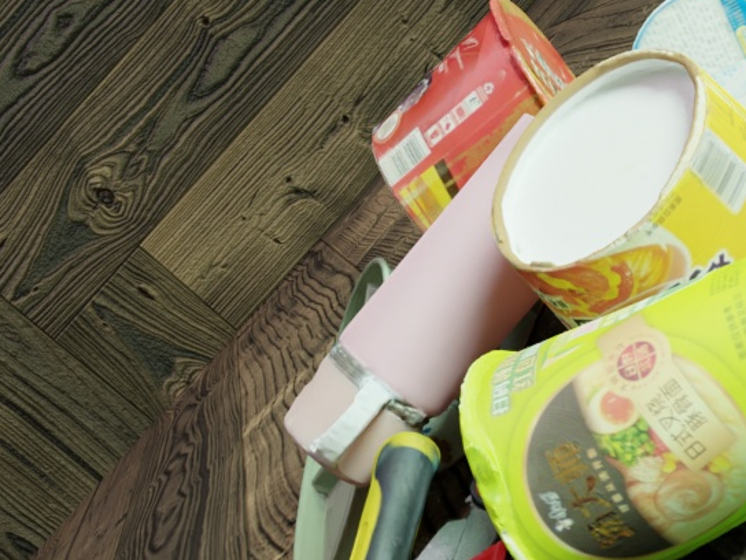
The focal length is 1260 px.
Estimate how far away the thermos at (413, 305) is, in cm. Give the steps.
Edges: (533, 124), (283, 423)
Real size across the view ≈ 19.3 cm
Size in the image = √((533 − 283)² + (423 − 124)²) = 390 px
Depth = focal length × real size ÷ size in the image = 1260 × 19.3 ÷ 390 = 62.4 cm
